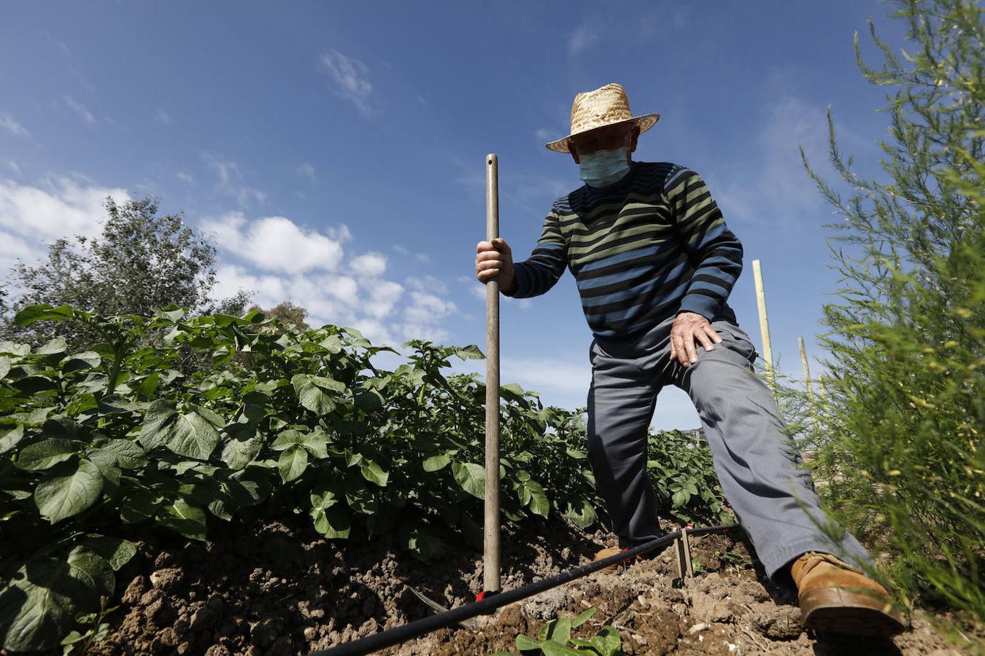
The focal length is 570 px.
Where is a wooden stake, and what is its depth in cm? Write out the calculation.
Pixel: (492, 388)
Endpoints: (492, 152), (492, 589)
Size in pixels = 589 - 152 = 437 px
Physical size: about 103.6 cm
Distance = focal length * physical size / size in pixels = 570 * 103.6 / 437 = 135.1 cm
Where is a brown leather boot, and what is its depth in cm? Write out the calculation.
Pixel: (842, 598)
Endpoints: (790, 568), (902, 630)
Size in pixels = sqrt((902 - 790)^2 + (630 - 568)^2) = 128 px
Physical size: about 21.7 cm
Distance = focal length * physical size / size in pixels = 570 * 21.7 / 128 = 96.6 cm
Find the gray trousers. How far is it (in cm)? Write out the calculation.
Pixel: (724, 433)
Endpoints: (590, 350), (860, 565)
Size in pixels = sqrt((860 - 590)^2 + (565 - 350)^2) = 345 px
Physical size: about 79.7 cm
Distance = focal length * physical size / size in pixels = 570 * 79.7 / 345 = 131.7 cm
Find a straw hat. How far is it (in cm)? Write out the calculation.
Pixel: (602, 113)
Endpoints: (545, 143), (659, 114)
Size in pixels = sqrt((659 - 545)^2 + (143 - 114)^2) = 118 px
Physical size: about 36.6 cm
Distance = focal length * physical size / size in pixels = 570 * 36.6 / 118 = 176.8 cm
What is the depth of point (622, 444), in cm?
166.9
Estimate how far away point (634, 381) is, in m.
1.657
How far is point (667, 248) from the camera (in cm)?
161.7
